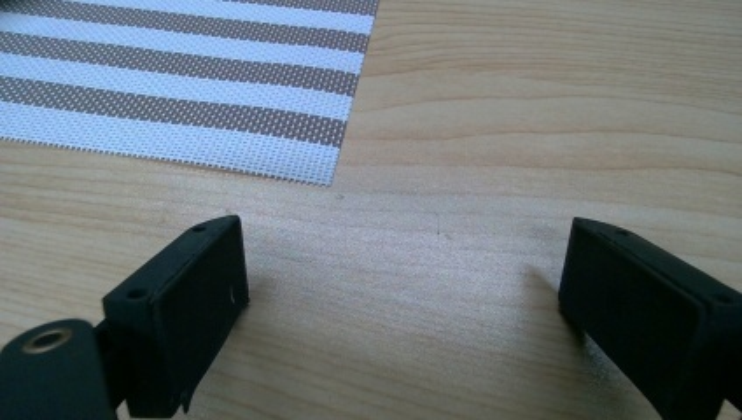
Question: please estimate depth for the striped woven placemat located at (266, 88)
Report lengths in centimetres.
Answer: 13.6 centimeters

